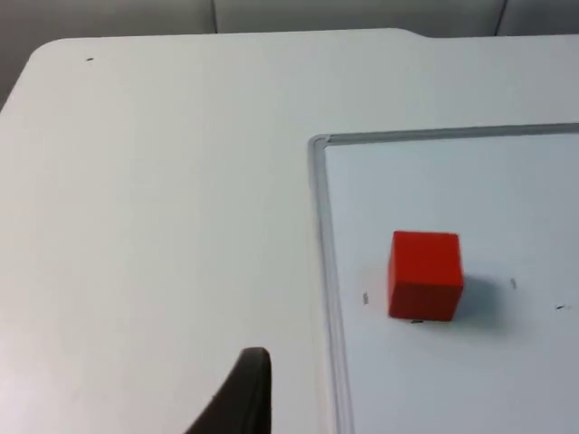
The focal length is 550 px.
Say how far the point at (130, 354) is from the point at (245, 391). I need it in centimetres. Number only.
35.8
How far is the point at (211, 259) from where the picture was taken, in centimetres? Number only.
48.4
Find the distance between the point at (216, 368) and the camera. I need it in centimetres. Number only.
41.5
What depth would a depth sensor at the camera report for the point at (211, 105), in centimetres? Number only.
63.5
What's the distance to the point at (130, 354) from the camera position, in centimetres? Number only.
42.4
Which of the point at (177, 202) or the point at (272, 103) is the shorter distance from the camera?
point at (177, 202)
Tell me how far into the scene the point at (245, 391) sits, measured from the camera. I need it in centimetres. Number only.
9.2
